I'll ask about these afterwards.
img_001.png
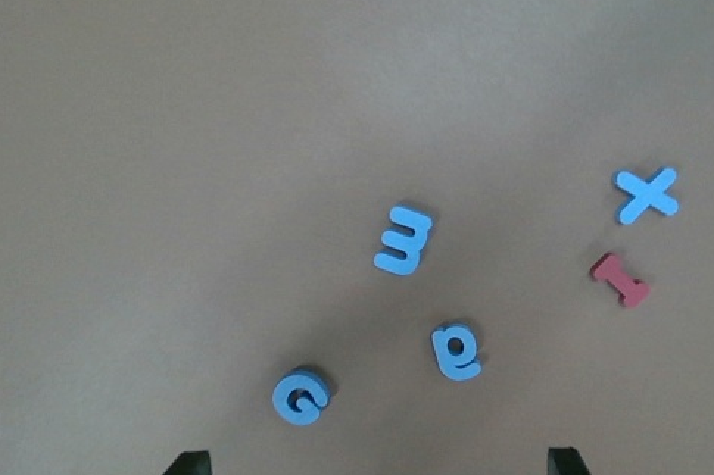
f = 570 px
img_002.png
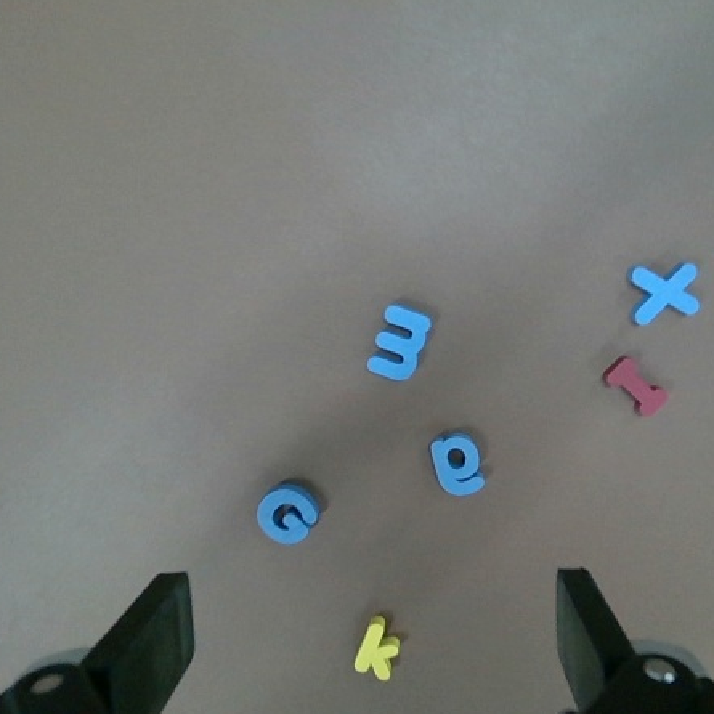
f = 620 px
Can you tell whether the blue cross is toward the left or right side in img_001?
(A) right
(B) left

A

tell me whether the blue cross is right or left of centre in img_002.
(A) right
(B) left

A

